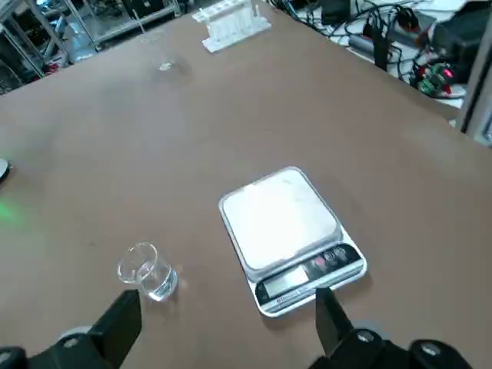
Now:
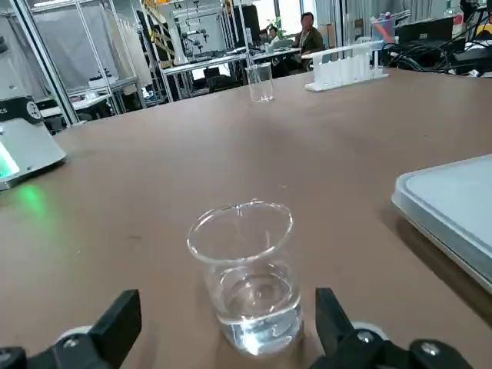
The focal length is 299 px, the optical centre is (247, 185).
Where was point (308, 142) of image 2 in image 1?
[195, 138]
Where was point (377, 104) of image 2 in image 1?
[251, 79]
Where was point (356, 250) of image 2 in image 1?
[206, 238]
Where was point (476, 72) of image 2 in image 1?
[330, 28]
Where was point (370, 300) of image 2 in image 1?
[206, 266]
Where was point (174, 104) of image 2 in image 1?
[85, 67]
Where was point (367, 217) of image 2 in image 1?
[215, 214]
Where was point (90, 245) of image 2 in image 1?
[68, 254]
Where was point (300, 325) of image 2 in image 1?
[178, 283]
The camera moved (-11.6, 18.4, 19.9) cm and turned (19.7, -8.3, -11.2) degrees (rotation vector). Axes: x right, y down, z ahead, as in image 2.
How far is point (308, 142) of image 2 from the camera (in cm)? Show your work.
Match in image 1: (195, 138)
Lens distortion: small
With the camera's turn undone = (195, 138) rotated by (-19.7, 8.3, 11.2) degrees = (239, 236)
Disparity in y = 236 - 142 = 94 px
Pixels from centre = 236 - 185 = 51 px
Depth = (focal length * move down - pixels from centre * move ahead) / disparity = (299 * 18.4 - 51 * 19.9) / 94 = (5501.6 - 1014.9) / 94 = 4486.7 / 94 = 47.7 cm
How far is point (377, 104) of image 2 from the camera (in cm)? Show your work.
Match in image 1: (251, 79)
Lens distortion: small
With the camera's turn undone = (251, 79) rotated by (-19.7, 8.3, 11.2) degrees = (303, 192)
Disparity in y = 192 - 104 = 88 px
Pixels from centre = 192 - 185 = 7 px
Depth = (focal length * move down - pixels from centre * move ahead) / disparity = (299 * 18.4 - 7 * 19.9) / 88 = (5501.6 - 139.3) / 88 = 5362.3 / 88 = 60.9 cm
